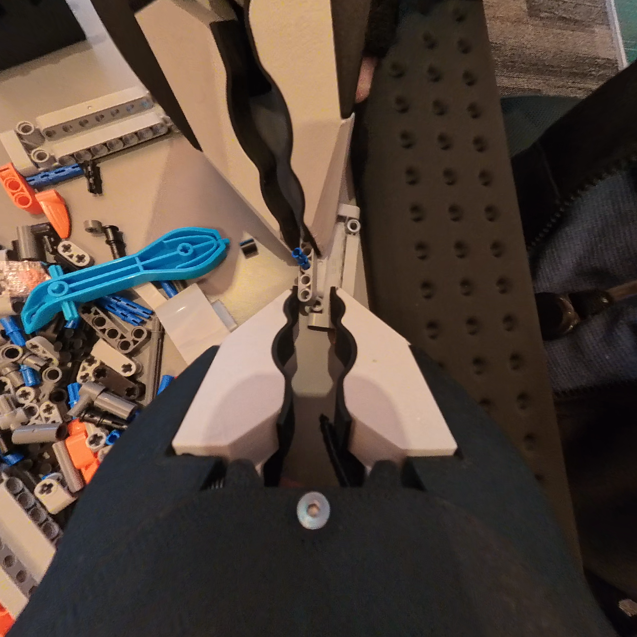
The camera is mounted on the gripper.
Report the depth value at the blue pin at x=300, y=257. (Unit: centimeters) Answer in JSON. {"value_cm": 13.5}
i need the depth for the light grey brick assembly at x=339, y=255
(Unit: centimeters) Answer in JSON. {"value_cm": 15.9}
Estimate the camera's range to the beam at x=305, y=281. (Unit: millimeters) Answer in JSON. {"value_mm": 146}
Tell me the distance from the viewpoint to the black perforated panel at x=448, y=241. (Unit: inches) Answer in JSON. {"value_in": 6.0}
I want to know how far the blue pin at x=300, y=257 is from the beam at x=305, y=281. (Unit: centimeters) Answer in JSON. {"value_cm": 1.6}
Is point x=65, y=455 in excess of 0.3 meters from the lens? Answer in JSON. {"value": false}
